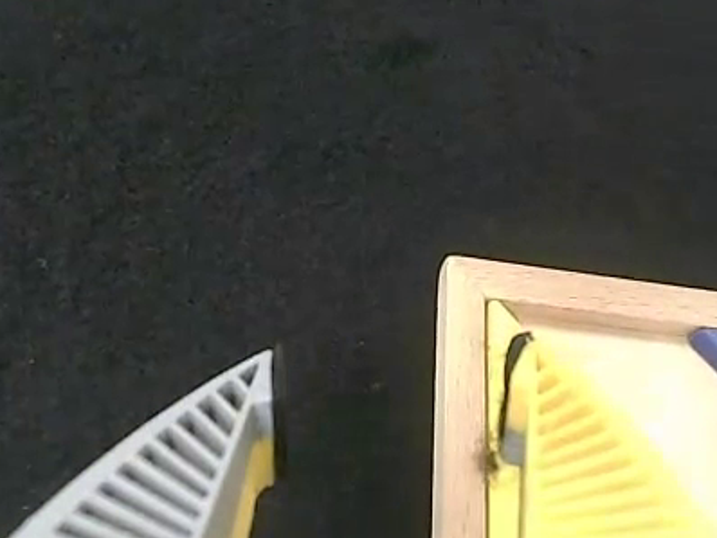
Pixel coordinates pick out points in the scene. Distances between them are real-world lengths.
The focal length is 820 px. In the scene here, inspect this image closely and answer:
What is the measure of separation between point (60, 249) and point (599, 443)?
0.131 m

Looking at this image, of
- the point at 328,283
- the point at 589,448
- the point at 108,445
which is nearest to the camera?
the point at 589,448

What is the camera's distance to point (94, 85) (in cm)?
20.9

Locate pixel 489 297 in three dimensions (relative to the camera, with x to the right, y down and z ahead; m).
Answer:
(0.031, 0.007, 0.199)

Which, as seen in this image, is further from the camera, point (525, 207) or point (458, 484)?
point (525, 207)

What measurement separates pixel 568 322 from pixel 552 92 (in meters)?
0.068

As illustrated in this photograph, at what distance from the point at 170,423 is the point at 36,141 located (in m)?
0.121

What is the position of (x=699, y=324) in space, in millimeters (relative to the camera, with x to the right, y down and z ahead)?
(83, 14, 205)

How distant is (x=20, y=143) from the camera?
0.200 meters

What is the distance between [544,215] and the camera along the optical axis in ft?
0.702

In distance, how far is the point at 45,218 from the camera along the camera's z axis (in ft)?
0.636

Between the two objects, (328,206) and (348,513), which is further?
(328,206)

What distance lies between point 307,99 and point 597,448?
132 mm

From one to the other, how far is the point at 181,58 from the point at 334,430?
107 mm

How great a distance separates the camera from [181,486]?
9.6cm

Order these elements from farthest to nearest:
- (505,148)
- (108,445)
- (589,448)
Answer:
(505,148) → (108,445) → (589,448)

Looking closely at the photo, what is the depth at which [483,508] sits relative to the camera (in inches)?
7.02

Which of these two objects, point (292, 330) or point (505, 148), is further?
point (505, 148)

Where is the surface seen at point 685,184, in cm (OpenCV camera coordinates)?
(8.8, -2.3, 22.4)

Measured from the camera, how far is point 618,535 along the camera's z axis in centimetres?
10.0

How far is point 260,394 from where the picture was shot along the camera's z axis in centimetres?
11.3

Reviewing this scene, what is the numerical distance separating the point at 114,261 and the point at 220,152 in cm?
3.9

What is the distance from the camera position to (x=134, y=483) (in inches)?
3.76
